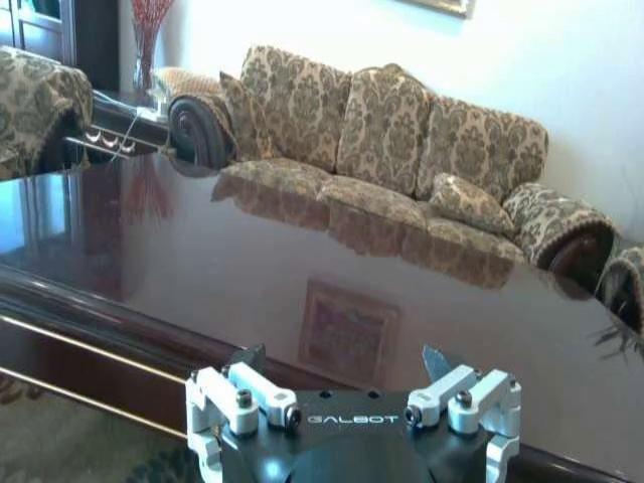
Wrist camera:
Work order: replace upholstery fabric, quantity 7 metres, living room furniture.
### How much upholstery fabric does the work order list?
The work order lists 7 metres of upholstery fabric.

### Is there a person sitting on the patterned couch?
No, nobody is.

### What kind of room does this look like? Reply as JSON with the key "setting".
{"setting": "living room"}

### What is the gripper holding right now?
Nothing

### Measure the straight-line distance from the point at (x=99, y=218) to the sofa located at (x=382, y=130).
Roughly 176.3 centimetres in a straight line.

